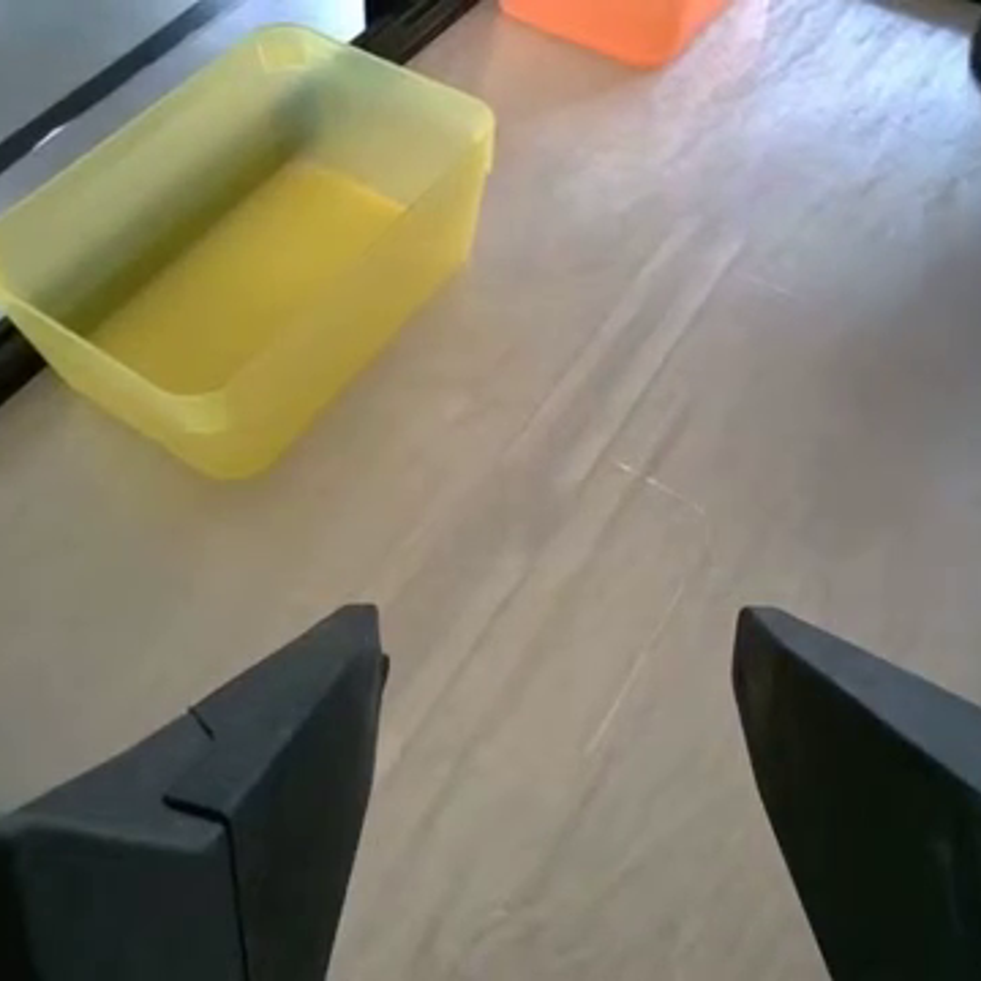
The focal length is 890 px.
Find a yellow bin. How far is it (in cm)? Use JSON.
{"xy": [241, 243], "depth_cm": 41.0}
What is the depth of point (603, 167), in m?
0.441
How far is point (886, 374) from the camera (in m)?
0.373
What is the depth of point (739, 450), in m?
0.353
